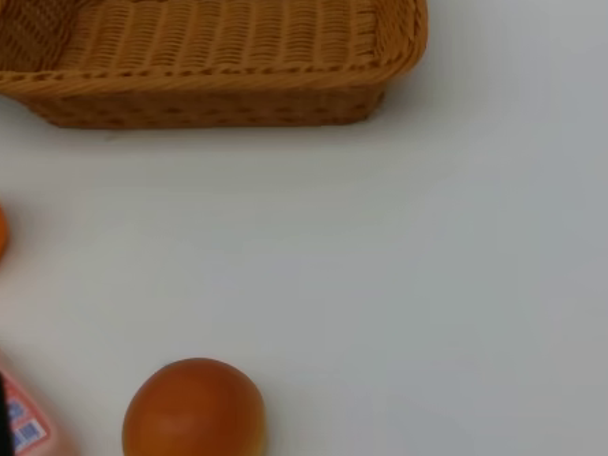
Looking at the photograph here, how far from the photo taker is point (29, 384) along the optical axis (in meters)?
0.45

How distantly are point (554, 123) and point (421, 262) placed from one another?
0.476 feet

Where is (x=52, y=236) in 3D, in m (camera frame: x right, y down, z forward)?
(-0.156, 0.005, 0.513)

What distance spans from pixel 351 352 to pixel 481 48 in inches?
10.71

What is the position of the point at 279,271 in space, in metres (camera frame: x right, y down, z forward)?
(-0.014, 0.025, 0.479)

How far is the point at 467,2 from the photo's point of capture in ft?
2.08

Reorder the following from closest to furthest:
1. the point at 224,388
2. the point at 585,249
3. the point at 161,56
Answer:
the point at 224,388
the point at 585,249
the point at 161,56

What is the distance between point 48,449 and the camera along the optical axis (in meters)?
0.39

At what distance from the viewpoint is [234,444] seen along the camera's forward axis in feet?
1.20

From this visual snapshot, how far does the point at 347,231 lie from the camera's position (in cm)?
49.4

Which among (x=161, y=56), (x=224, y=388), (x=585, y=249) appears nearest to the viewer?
(x=224, y=388)

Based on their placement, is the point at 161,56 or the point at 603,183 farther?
the point at 161,56

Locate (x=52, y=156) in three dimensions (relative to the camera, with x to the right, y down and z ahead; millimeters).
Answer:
(-172, -49, 563)

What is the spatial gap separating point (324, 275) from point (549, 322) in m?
0.12

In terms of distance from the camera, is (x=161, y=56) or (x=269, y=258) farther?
(x=161, y=56)

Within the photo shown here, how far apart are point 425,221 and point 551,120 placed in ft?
0.40

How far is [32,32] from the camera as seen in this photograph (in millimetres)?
592

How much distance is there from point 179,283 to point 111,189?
97 millimetres

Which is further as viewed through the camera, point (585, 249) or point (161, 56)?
point (161, 56)

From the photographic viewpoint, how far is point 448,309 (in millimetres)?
451

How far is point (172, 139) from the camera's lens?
1.846 feet

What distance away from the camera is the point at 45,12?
0.61m
